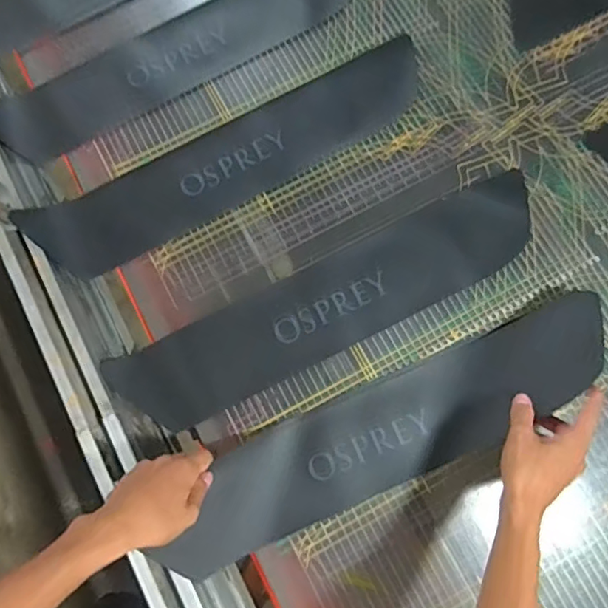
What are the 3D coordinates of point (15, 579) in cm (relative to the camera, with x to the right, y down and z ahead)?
(-21.5, 20.6, 39.7)

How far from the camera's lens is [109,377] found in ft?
2.137

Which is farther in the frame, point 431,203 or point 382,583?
point 431,203

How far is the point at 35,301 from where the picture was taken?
65.9 centimetres

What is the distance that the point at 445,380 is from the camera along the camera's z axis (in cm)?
61.7

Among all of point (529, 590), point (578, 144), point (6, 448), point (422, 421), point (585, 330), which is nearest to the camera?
point (529, 590)

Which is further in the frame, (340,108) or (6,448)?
(6,448)

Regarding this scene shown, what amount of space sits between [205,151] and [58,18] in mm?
311

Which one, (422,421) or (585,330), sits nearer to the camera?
(585,330)

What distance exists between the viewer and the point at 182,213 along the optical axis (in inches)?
27.58

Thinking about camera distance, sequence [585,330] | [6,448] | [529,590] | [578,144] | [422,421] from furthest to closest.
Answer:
[6,448]
[578,144]
[422,421]
[585,330]
[529,590]

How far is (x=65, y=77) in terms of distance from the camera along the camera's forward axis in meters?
0.738

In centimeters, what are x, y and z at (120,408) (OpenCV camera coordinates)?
(-22.0, 12.6, 63.6)

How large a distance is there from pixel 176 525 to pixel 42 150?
519 millimetres

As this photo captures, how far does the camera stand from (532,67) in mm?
715

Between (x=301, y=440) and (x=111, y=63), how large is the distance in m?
0.578

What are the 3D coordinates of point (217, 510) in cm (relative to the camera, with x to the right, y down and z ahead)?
(-9.8, 23.6, 59.6)

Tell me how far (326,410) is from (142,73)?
52.7cm

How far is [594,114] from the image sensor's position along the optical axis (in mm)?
693

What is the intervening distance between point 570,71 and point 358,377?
515 mm

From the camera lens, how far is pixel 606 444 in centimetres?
60.1

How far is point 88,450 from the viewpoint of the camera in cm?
60.9

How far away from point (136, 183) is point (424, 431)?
49.0cm
